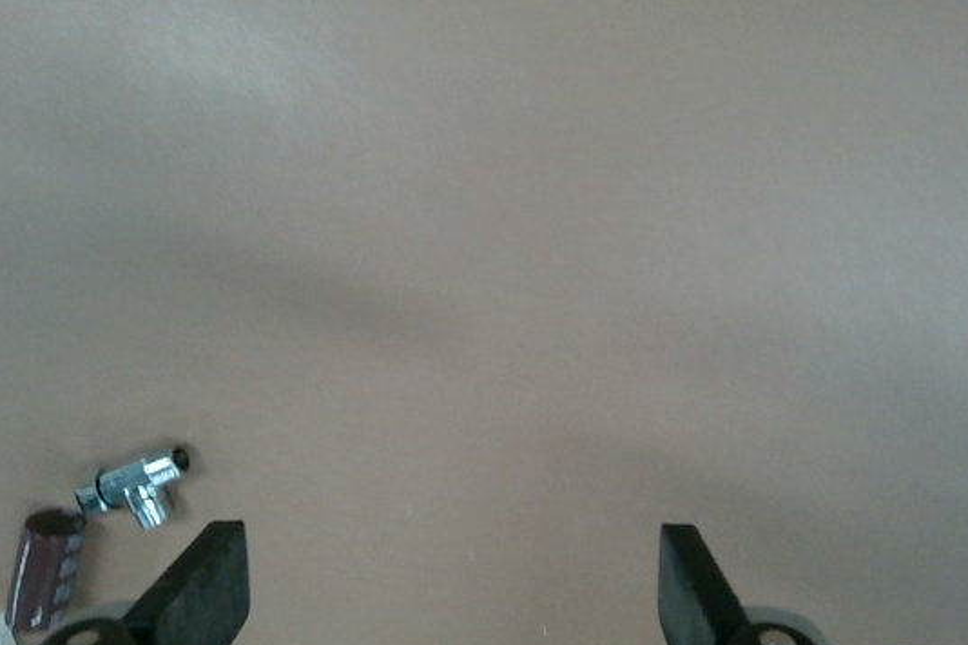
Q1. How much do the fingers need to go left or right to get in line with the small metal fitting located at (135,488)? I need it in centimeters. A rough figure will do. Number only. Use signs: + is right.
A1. -19

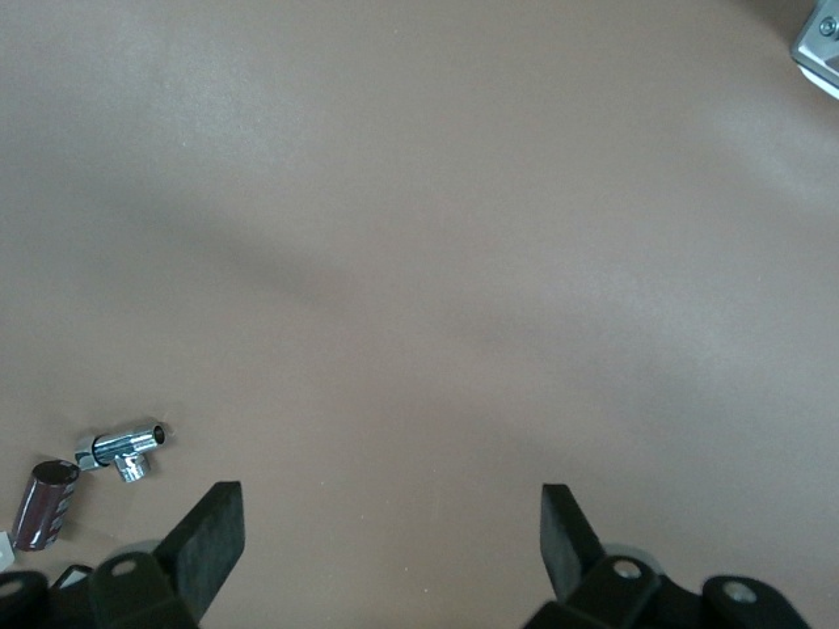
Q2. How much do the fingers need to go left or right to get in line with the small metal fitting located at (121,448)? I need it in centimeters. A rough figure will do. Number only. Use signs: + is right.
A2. -21

